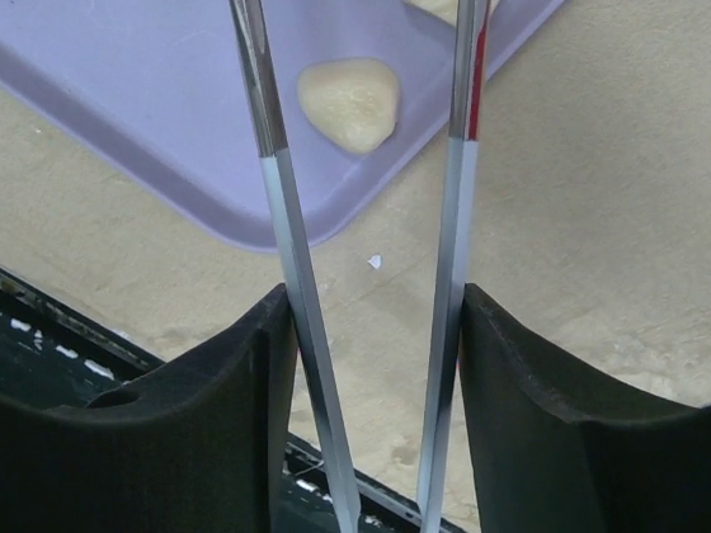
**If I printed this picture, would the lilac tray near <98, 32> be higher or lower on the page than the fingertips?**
Higher

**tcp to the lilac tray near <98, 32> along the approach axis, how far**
0.075 m

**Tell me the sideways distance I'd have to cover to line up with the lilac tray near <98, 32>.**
Left: 0.087 m

